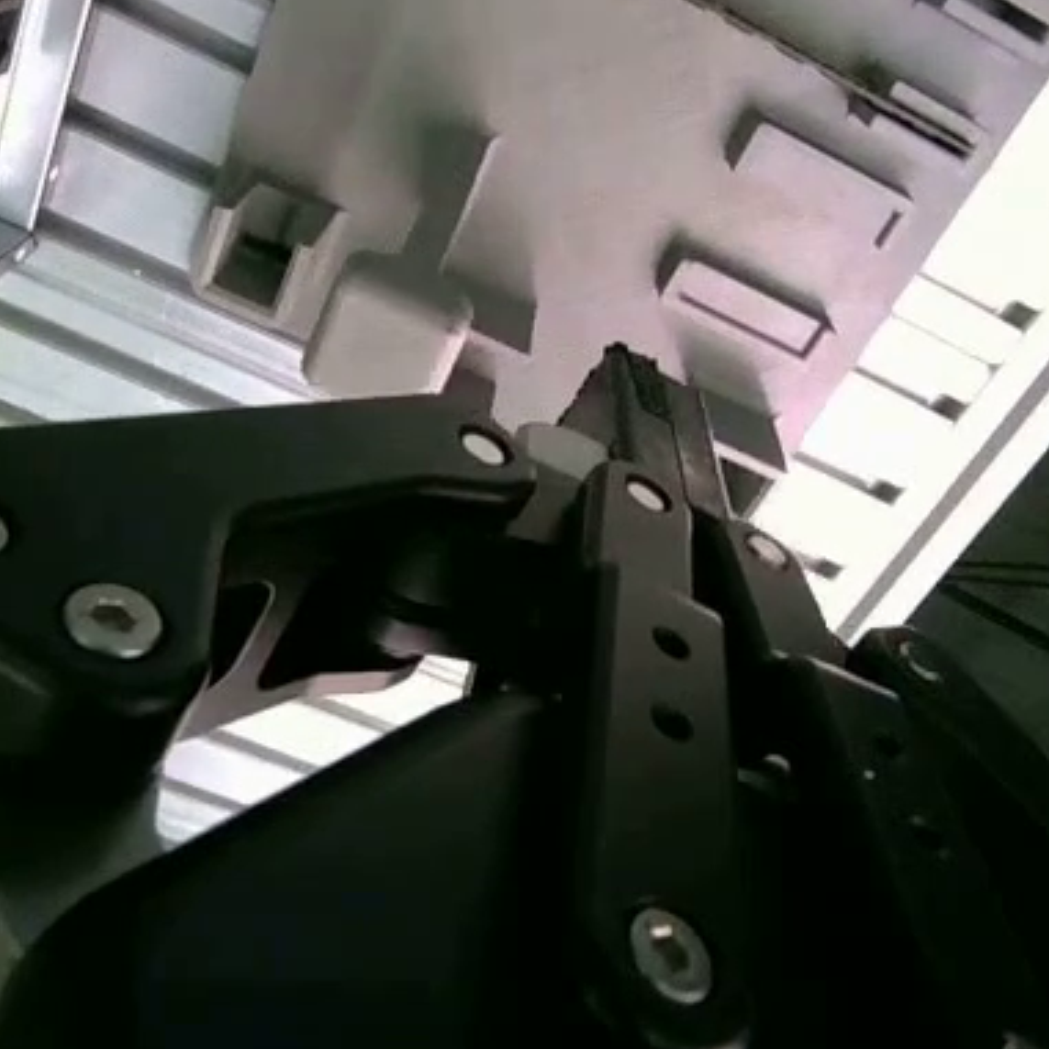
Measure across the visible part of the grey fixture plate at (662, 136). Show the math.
True size ≈ 21.7 cm
Edge pixels: (278, 0), (948, 220)
Apparent size = √((948 - 278)² + (220 - 0)²) = 705 px
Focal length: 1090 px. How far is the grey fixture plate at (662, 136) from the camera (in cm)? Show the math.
Depth = focal length × true size / apparent size = 1090 × 21.7 / 705 = 33.6 cm
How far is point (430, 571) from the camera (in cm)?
11.2
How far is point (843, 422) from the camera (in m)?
0.396
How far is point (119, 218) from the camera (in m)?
0.363
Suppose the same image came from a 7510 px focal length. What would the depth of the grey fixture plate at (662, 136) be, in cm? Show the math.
Depth = focal length × true size / apparent size = 7510 × 21.7 / 705 = 231.2 cm
